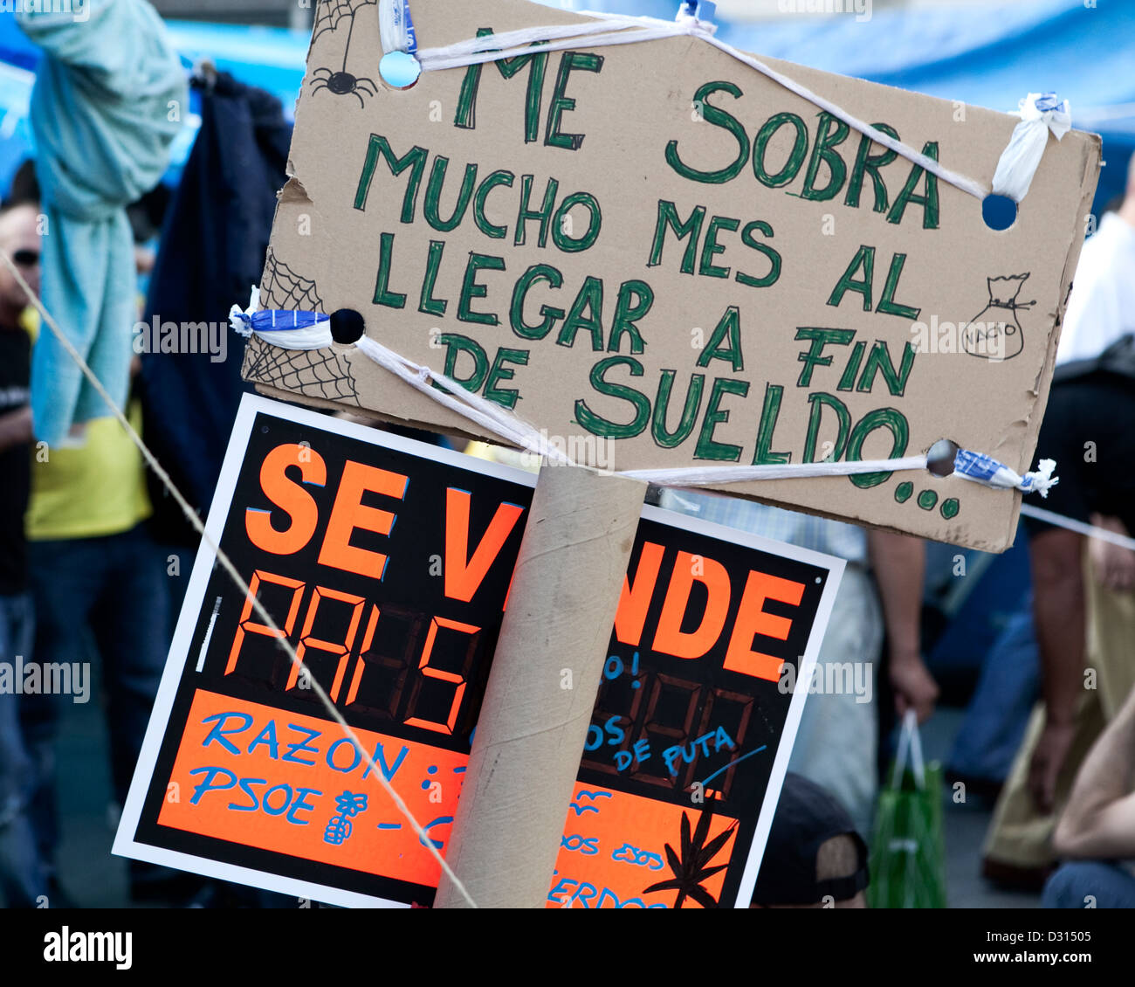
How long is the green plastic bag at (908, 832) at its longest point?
Roughly 1.5 ft.
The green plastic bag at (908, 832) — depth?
Maybe 14.8 ft.
